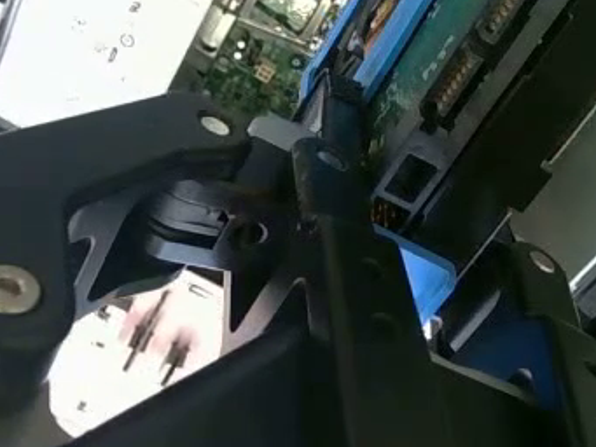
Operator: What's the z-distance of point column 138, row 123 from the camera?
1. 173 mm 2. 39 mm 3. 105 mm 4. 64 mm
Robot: 3.
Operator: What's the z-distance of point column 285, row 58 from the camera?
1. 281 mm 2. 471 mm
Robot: 2.
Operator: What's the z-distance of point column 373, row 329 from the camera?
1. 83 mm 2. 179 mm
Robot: 1.
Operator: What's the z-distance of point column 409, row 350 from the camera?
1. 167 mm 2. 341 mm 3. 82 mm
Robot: 3.
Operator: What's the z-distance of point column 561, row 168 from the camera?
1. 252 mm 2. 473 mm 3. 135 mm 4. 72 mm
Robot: 2.
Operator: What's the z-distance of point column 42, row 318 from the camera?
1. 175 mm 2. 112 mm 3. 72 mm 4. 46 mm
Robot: 3.
